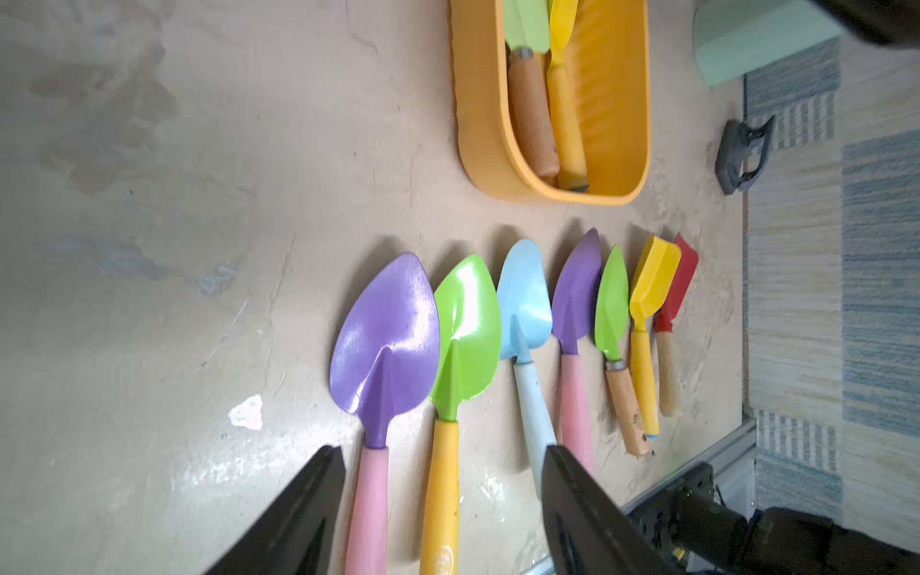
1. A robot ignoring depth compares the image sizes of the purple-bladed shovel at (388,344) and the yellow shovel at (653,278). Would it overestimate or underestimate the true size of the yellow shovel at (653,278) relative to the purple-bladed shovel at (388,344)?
Underestimate
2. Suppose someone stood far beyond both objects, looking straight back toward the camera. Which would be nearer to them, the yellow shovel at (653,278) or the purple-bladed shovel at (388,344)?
The yellow shovel
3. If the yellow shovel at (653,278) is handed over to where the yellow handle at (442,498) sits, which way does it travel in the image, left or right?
Left
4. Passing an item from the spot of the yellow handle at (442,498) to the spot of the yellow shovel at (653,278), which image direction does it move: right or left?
Right
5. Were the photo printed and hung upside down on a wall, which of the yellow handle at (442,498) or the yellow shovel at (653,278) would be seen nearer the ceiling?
The yellow handle
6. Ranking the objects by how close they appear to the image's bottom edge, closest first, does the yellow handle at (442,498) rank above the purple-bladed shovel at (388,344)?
Yes
